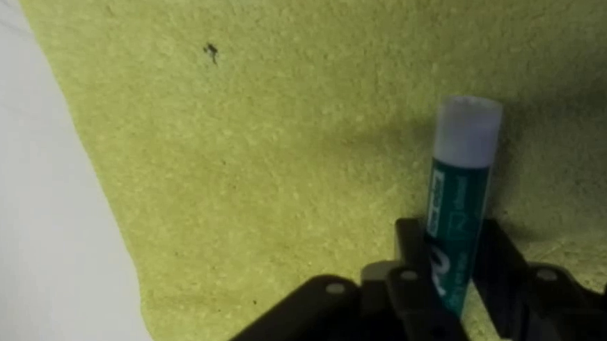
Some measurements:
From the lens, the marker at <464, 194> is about 149 millimetres away.
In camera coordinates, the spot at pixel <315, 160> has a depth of 188 millimetres.
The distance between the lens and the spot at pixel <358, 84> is 173 millimetres.
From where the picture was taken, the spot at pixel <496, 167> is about 161 millimetres away.
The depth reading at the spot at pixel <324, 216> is 194 millimetres.
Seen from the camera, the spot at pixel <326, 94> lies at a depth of 179 millimetres.
